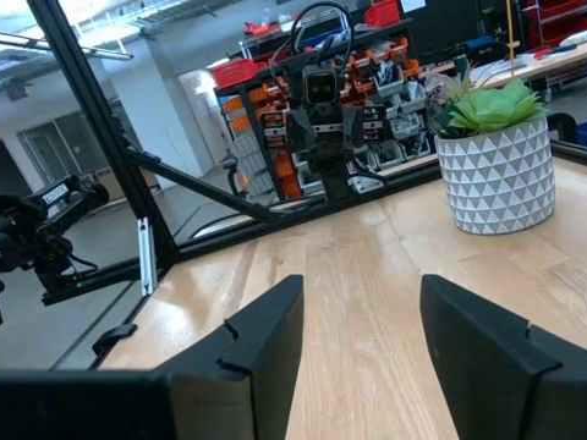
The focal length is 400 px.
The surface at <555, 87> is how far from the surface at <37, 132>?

615 cm

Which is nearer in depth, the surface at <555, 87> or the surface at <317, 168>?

the surface at <317, 168>

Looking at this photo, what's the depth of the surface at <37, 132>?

536 cm

